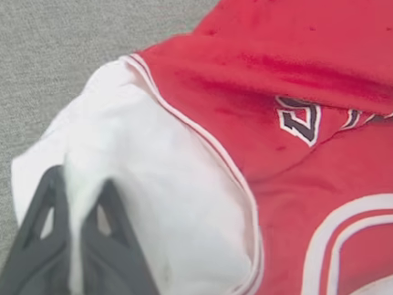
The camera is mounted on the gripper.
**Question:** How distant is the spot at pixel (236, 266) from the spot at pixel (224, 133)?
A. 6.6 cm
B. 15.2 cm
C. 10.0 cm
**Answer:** C

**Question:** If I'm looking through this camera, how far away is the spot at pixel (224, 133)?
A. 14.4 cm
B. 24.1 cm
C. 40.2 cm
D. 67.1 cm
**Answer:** B

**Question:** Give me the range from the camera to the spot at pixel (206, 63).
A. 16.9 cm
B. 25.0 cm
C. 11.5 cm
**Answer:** B

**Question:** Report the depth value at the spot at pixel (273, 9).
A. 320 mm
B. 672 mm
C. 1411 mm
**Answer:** A

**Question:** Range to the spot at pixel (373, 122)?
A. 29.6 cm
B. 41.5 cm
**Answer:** A

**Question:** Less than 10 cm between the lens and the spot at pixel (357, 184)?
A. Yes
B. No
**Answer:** B

